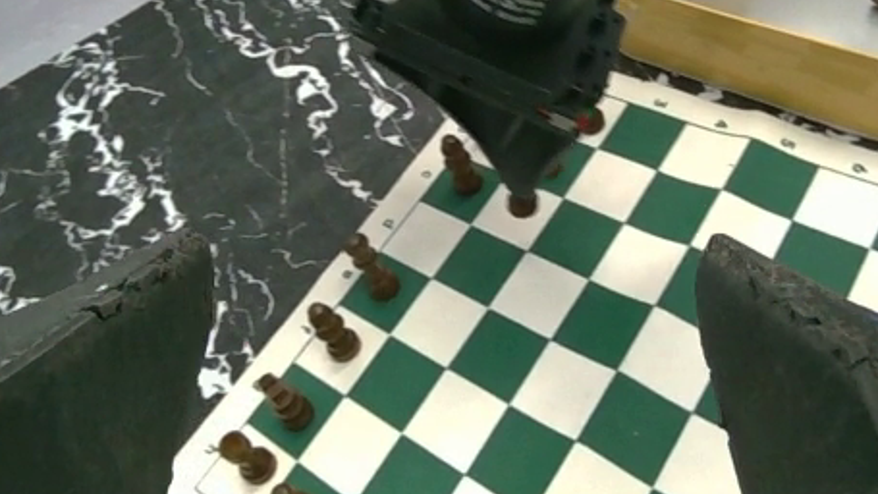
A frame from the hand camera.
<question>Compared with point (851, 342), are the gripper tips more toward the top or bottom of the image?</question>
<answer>Top</answer>
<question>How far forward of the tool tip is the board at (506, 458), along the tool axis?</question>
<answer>49 mm</answer>
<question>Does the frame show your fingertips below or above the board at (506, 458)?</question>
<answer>Above</answer>
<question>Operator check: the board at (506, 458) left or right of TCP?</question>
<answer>Right</answer>
